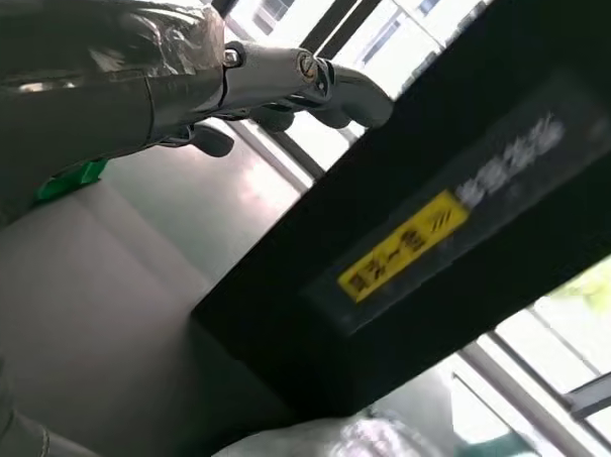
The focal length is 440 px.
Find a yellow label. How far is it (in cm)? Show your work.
Location: (441, 215)
Opposite edges: (391, 233), (413, 260)
Size in the image = sqrt((413 - 391)**2 + (260 - 233)**2) = 35 px
True size ~ 2.3 cm
Distance from the camera = focal length * true size / size in the image = 440 * 2.3 / 35 = 28.9 cm
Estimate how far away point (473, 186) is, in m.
0.25
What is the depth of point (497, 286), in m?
0.27
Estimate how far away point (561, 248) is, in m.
0.24
